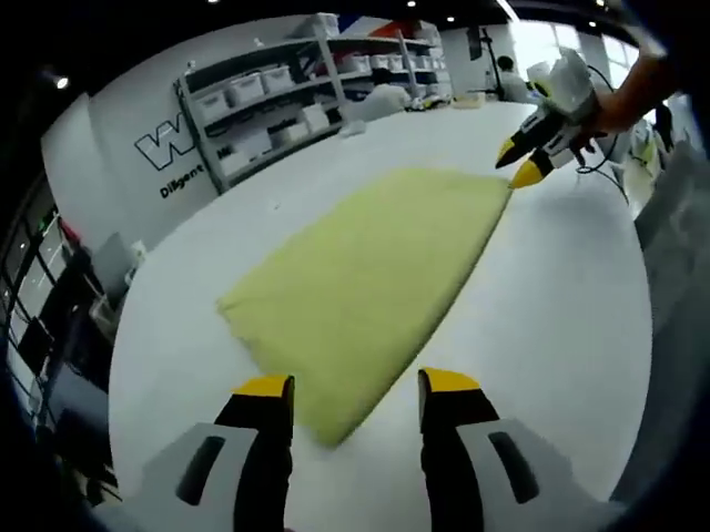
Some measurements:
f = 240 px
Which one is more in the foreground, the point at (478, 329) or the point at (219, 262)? The point at (478, 329) is closer.
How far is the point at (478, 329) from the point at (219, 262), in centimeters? 38.0 centimeters or so.
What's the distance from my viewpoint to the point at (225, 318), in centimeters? Around 23.1 centimeters.
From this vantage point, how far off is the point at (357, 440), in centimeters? Estimated at 11.3 centimeters.
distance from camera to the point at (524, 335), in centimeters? About 13.0 centimeters.
